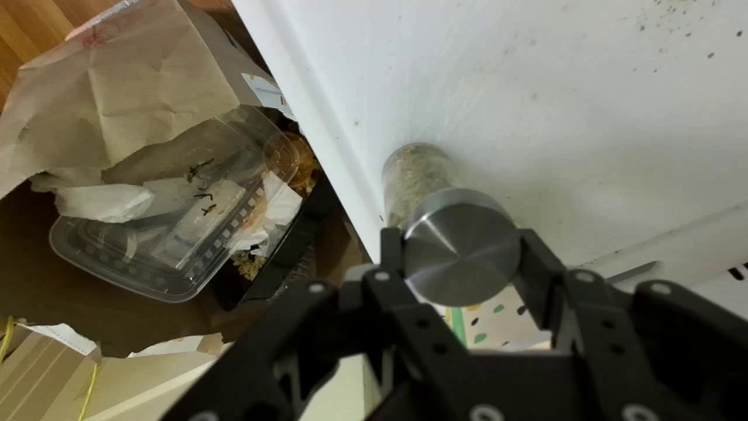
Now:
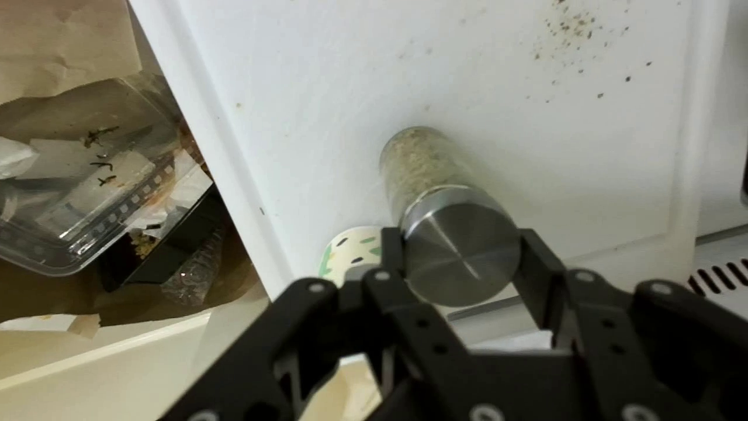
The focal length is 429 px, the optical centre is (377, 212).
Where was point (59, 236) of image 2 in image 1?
[175, 266]
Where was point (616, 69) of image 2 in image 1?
[725, 26]
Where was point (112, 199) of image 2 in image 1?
[214, 226]
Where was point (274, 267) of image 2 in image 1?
hidden
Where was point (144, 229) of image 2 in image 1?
[249, 250]
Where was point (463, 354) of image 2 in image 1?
on the gripper
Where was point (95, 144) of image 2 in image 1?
[196, 178]
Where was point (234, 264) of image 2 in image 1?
[325, 273]
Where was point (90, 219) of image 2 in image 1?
[197, 247]
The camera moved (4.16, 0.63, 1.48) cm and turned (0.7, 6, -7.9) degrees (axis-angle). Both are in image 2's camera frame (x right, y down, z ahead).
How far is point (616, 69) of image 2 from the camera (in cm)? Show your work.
In image 1: (725, 26)
Lens distortion: small
Corrected for the turn = (725, 26) rotated by (-0.7, -6, 7.9) degrees = (674, 89)
Shift in x = 674 − 616 = 58 px
Pixels from centre = 674 − 377 = 297 px
Depth = (focal length × move right − pixels from centre × move ahead) ÷ shift = (429 × 4.16 − 297 × 1.48) ÷ 58 = (1784.64 − 439.56) ÷ 58 = 1345.08 ÷ 58 = 23.2 cm
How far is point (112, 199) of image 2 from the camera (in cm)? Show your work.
In image 1: (214, 226)
Lens distortion: small
Corrected for the turn = (214, 226) rotated by (-0.7, -6, 7.9) degrees = (160, 205)
Shift in x = 160 − 112 = 48 px
Pixels from centre = 160 − 377 = -217 px
Depth = (focal length × move right − pixels from centre × move ahead) ÷ shift = (429 × 4.16 − (-217) × 1.48) ÷ 48 = (1784.64 − (-321.16)) ÷ 48 = 2105.8 ÷ 48 = 43.9 cm
